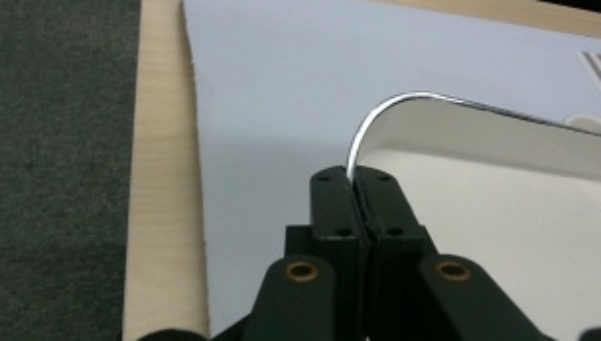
Measured from the camera, the spot at pixel (369, 245) is 8.3 centimetres away.
The spot at pixel (40, 239) and the spot at pixel (79, 95) sit about 36.9 centimetres from each other.
The 3D distance between the spot at pixel (81, 123) and the spot at pixel (369, 245) comes to 105.4 centimetres.
The vector from the spot at pixel (483, 294) to the spot at pixel (326, 135) has a length of 24.7 centimetres.
From where the picture was taken, the spot at pixel (40, 239) is about 83.6 centimetres away.
Of the spot at pixel (483, 294) and the spot at pixel (6, 152), the one sitting further away is the spot at pixel (6, 152).
Of the spot at pixel (326, 135) and the spot at pixel (79, 95), the one farther from the camera is the spot at pixel (79, 95).
From the look of it, the spot at pixel (81, 123) is 99.5 centimetres from the camera.
